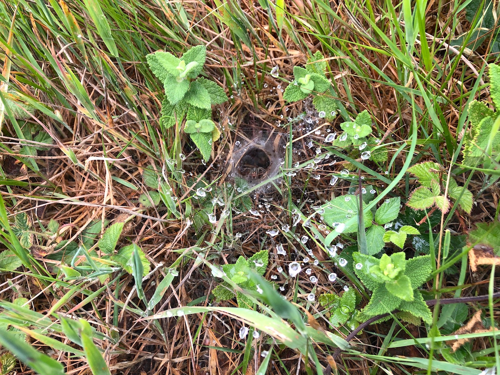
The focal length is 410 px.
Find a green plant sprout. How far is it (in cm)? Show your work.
Position in the image: (188, 95)
Endpoints: (168, 52), (209, 158)
Span in the image = √((209 - 168)² + (158 - 52)²) = 114 px
Real span ≈ 8.4 cm
Depth = focal length × real span / span in the image = 410 × 8.4 / 114 = 30.2 cm
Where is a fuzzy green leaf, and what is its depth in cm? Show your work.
Position in the image: (344, 212)
Endpoints: (322, 206), (371, 219)
Span in the image = √((371 - 322)² + (219 - 206)²) = 51 px
Real span ≈ 3.5 cm
Depth = focal length × real span / span in the image = 410 × 3.5 / 51 = 28.1 cm
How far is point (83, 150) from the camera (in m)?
0.34
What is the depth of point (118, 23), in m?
0.31
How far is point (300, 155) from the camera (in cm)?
34.1
